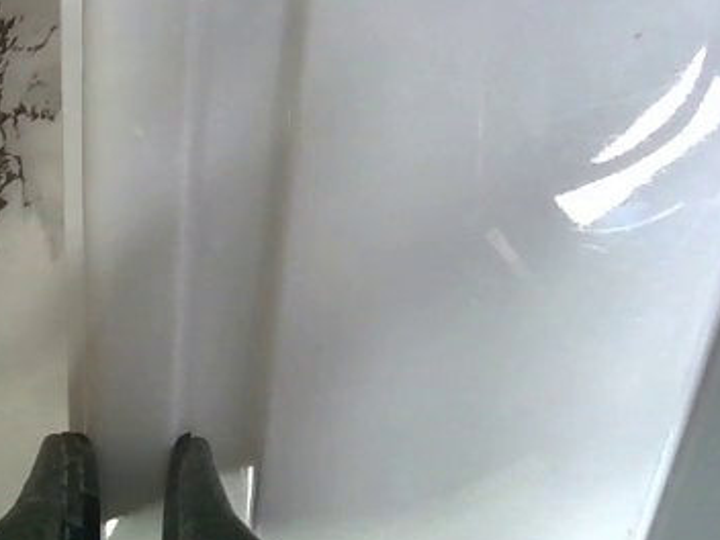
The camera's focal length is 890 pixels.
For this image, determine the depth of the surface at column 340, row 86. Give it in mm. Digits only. 134
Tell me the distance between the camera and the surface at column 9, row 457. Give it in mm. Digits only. 156
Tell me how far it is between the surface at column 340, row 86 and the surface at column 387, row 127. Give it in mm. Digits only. 9
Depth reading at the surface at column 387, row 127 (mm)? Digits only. 137
